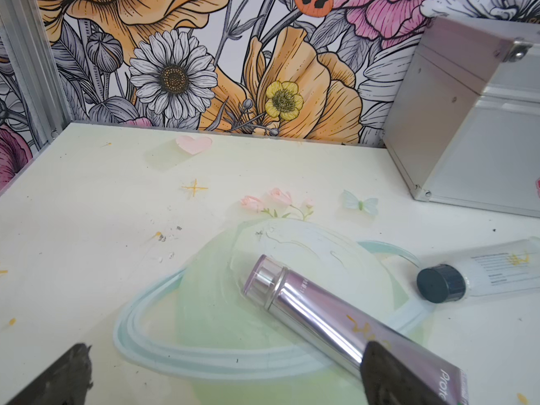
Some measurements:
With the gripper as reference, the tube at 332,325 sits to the right.
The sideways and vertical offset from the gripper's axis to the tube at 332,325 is 6.7 cm to the right and 6.2 cm down.
